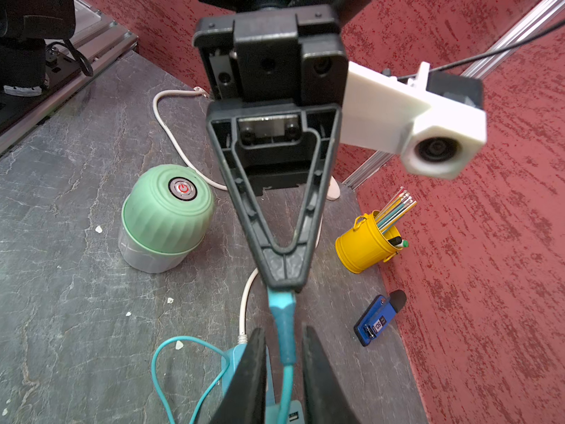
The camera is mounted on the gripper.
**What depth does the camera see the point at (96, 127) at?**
35.7 centimeters

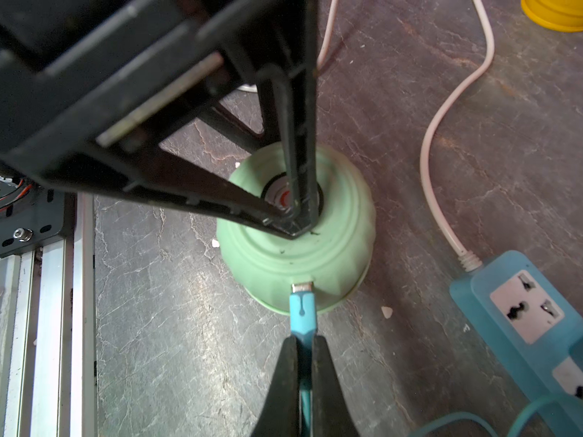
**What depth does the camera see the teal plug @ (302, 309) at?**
9.6 centimeters

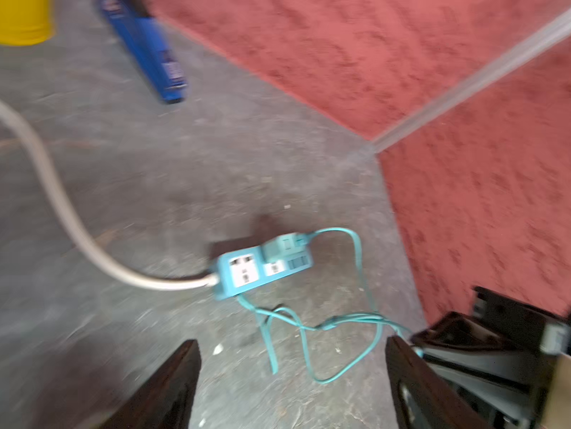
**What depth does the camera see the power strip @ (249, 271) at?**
31.4 centimeters

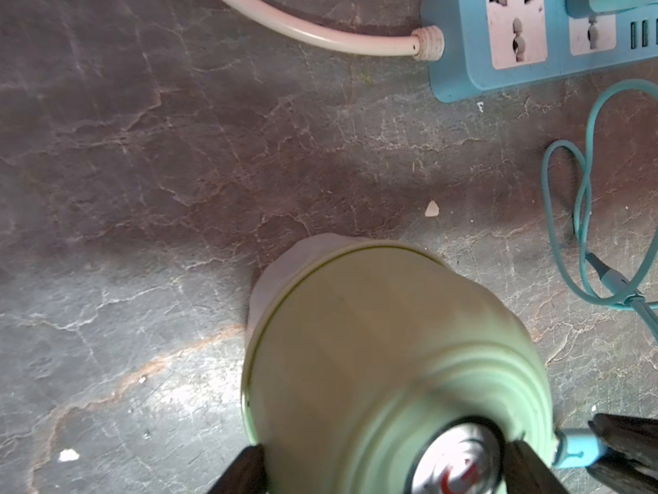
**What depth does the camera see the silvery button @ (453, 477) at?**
8.3 centimeters

